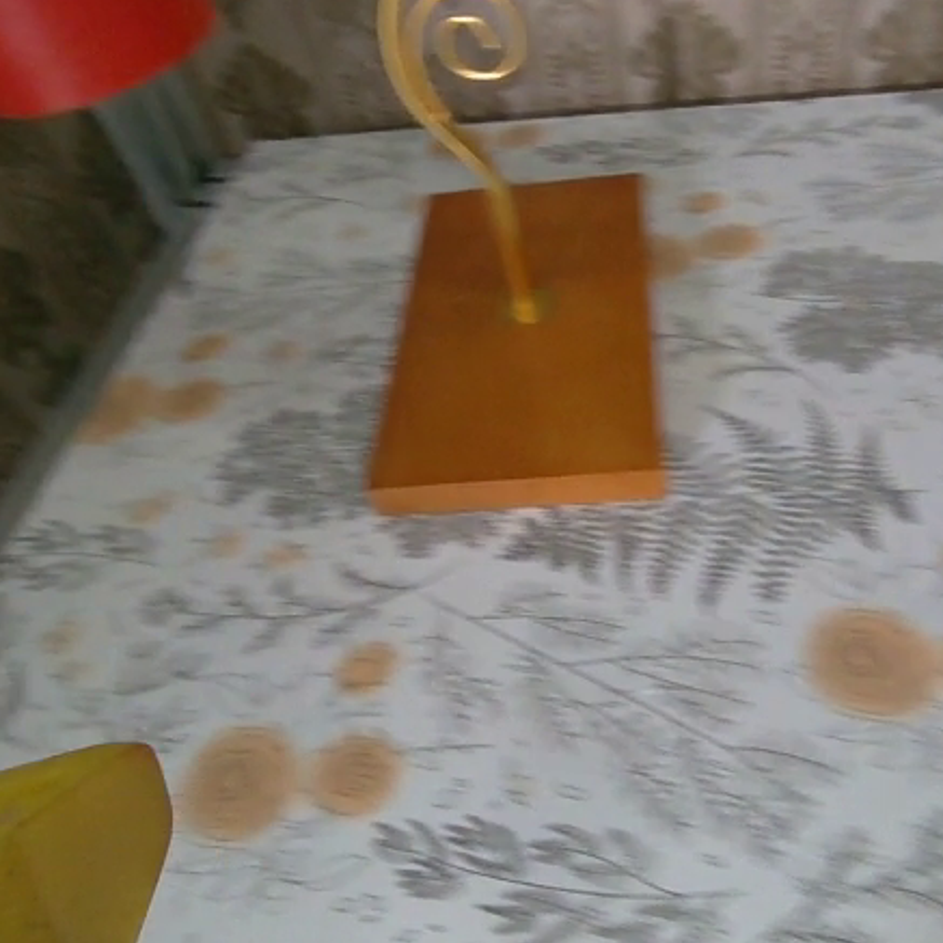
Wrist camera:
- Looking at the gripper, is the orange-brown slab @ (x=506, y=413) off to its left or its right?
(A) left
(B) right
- A
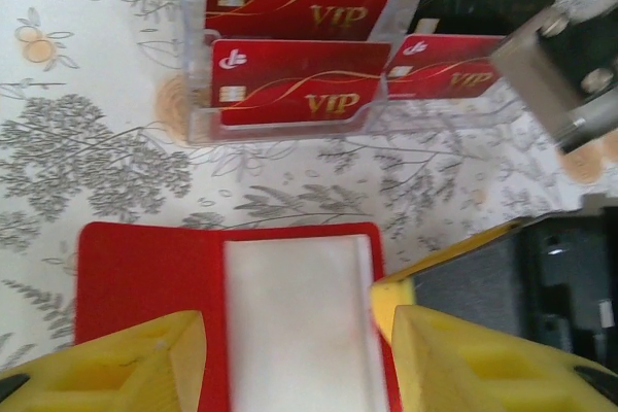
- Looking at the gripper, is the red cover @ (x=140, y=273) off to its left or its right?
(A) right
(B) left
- B
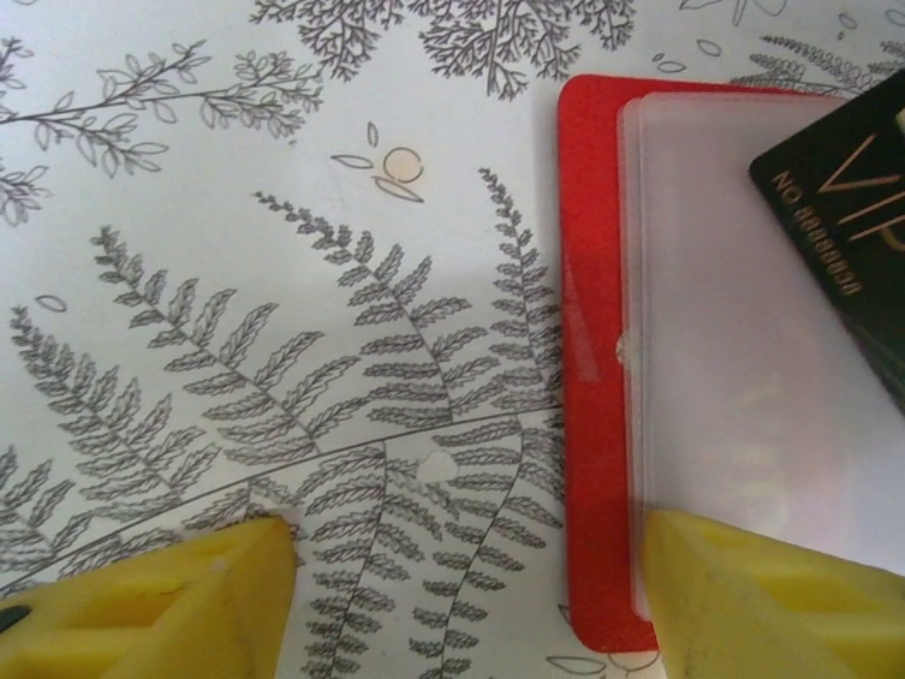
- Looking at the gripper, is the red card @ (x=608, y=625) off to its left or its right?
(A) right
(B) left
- A
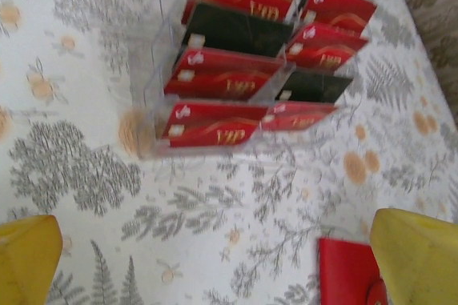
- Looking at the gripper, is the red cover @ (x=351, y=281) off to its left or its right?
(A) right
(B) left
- A
